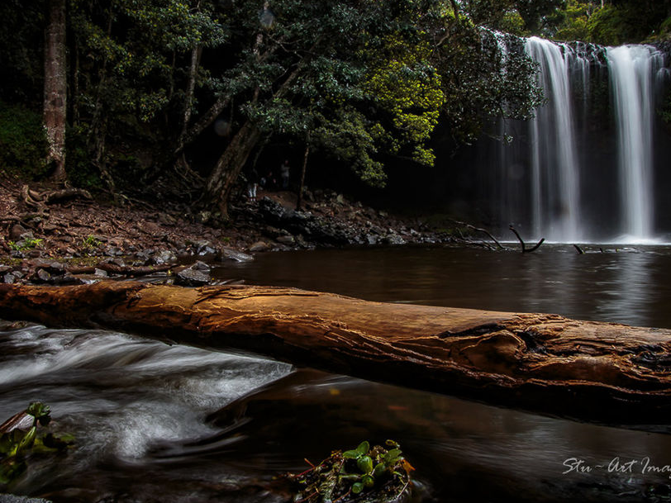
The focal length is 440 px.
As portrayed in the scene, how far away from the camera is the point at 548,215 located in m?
22.7

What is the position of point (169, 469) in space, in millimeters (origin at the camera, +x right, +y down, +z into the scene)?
(-661, 868, 1702)

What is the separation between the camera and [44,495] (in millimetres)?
1427

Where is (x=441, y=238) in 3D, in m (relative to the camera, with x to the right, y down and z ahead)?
(4.20, -0.53, 17.75)

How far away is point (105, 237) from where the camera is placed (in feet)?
27.4

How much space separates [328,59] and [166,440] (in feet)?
34.1

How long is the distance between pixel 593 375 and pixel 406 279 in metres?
6.04

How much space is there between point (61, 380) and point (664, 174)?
2631cm

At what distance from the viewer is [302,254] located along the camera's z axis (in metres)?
10.7

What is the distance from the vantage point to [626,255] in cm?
1219

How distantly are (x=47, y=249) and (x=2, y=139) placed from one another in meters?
5.29

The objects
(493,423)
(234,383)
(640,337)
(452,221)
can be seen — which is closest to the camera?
(640,337)

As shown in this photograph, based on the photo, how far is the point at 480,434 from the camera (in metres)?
1.98

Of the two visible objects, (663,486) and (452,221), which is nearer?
(663,486)

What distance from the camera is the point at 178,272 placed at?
5726 mm

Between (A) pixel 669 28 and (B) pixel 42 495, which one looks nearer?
(B) pixel 42 495

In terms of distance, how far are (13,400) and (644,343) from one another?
3059 mm

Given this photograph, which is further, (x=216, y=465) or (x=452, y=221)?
(x=452, y=221)

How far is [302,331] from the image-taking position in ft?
5.99

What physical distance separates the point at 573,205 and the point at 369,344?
24.0 m

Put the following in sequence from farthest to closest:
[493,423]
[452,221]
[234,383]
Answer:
1. [452,221]
2. [234,383]
3. [493,423]

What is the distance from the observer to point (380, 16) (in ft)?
36.2

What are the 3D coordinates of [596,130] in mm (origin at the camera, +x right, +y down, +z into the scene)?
(12502, -5814, 21946)
